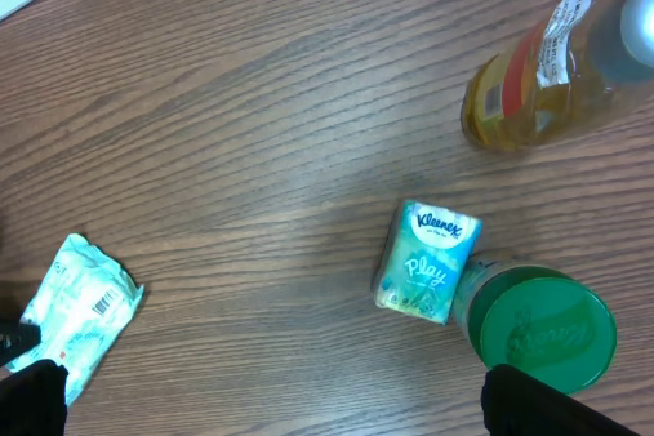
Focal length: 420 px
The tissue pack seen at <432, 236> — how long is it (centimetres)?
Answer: 7.4 centimetres.
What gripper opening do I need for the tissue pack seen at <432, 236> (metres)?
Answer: 0.049 metres.
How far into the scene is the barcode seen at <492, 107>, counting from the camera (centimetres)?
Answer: 22.9 centimetres.
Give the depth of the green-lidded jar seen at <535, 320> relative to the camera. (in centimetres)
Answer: 21.4 centimetres.
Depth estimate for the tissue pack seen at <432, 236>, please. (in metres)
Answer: 0.266 metres.
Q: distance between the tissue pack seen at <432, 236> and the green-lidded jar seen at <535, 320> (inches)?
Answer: 3.0 inches.
